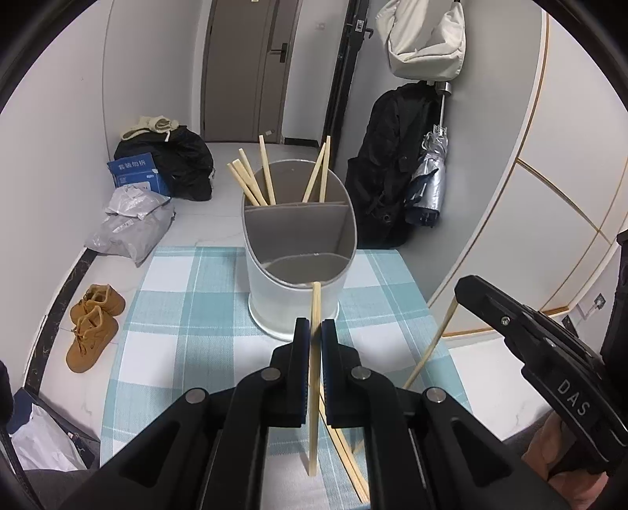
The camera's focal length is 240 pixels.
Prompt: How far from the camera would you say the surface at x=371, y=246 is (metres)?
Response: 0.601 metres

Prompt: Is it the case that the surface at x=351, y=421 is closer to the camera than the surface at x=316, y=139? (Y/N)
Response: Y

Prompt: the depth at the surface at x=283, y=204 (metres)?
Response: 0.229 metres

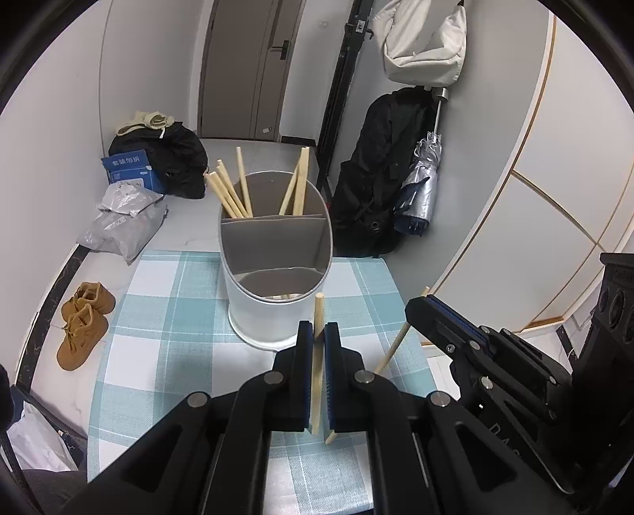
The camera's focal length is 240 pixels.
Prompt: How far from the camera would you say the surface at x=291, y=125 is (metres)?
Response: 2.126 metres

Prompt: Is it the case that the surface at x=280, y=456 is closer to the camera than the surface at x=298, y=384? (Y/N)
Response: N

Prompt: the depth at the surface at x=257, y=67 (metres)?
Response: 1.637 metres

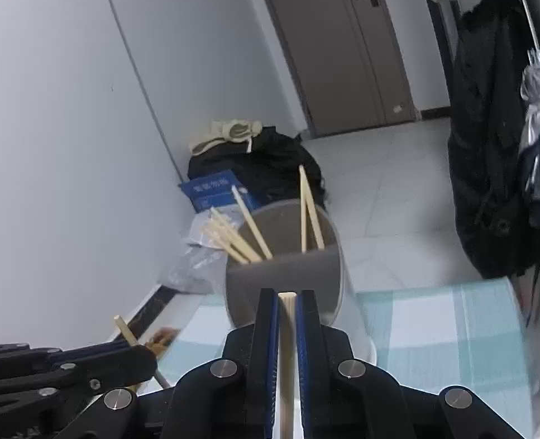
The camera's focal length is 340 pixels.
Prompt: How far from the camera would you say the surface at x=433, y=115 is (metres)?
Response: 2.213 metres

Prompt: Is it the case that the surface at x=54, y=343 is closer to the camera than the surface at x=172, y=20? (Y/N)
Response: Y

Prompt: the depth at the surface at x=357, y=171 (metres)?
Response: 1.862 metres

